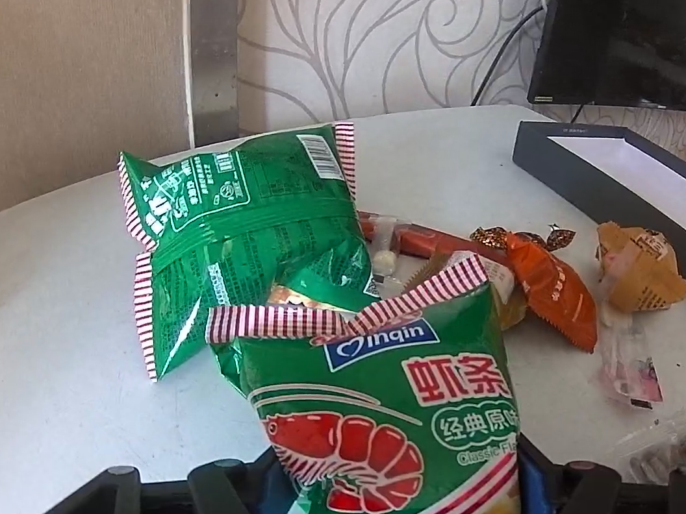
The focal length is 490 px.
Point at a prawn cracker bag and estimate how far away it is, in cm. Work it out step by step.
Position in the image: (386, 411)
Edges: (284, 467), (517, 417)
Span in the image = sqrt((517 - 284)^2 + (467 - 417)^2) = 238 px
Real span ≈ 6.2 cm
Distance = focal length * real span / span in the image = 490 * 6.2 / 238 = 12.8 cm
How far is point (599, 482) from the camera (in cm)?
9.1
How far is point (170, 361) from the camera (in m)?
0.198
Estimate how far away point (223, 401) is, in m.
0.203
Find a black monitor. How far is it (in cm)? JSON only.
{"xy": [650, 7], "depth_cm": 67.9}
